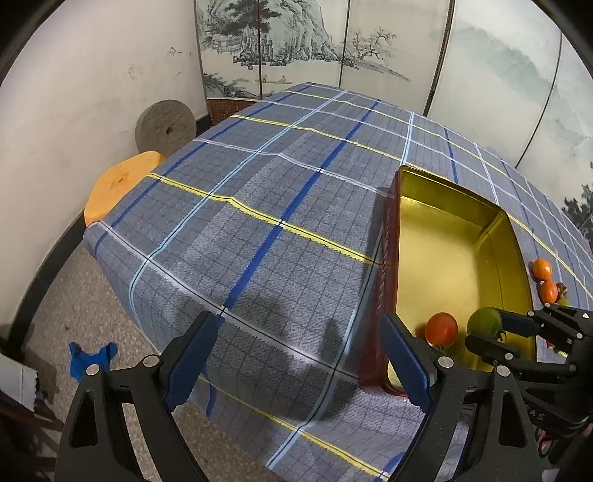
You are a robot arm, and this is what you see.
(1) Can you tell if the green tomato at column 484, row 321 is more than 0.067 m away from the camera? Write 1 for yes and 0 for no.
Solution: 1
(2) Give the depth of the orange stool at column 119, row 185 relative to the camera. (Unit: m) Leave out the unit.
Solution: 0.518
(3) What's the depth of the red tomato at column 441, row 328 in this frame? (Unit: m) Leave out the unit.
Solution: 0.148
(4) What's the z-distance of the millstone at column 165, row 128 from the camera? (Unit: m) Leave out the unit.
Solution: 1.134
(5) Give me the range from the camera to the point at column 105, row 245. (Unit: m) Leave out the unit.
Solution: 0.212
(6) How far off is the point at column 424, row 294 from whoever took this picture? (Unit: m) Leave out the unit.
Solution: 0.194
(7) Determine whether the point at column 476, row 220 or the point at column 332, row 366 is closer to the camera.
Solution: point at column 332, row 366
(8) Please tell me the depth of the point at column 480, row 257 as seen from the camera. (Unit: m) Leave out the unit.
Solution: 0.221
